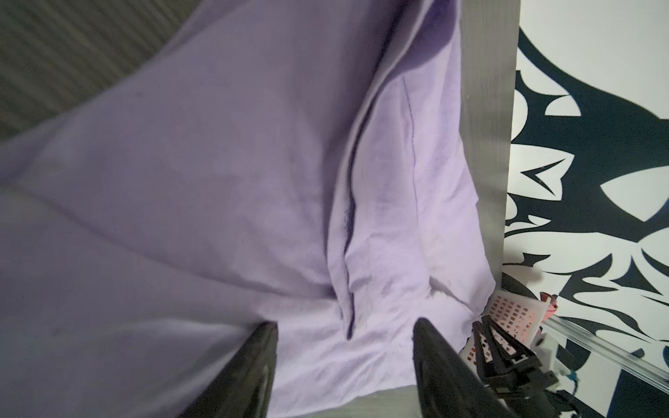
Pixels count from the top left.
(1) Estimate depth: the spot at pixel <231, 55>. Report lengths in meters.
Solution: 0.081 m.
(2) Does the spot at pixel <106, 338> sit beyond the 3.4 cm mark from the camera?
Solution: Yes.
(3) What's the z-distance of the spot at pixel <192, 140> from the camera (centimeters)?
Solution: 8.1 cm.
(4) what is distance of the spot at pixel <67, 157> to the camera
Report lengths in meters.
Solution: 0.063 m.
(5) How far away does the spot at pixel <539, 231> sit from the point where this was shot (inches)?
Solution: 19.5 in.
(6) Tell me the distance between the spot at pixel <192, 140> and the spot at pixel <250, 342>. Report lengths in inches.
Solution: 2.6 in.
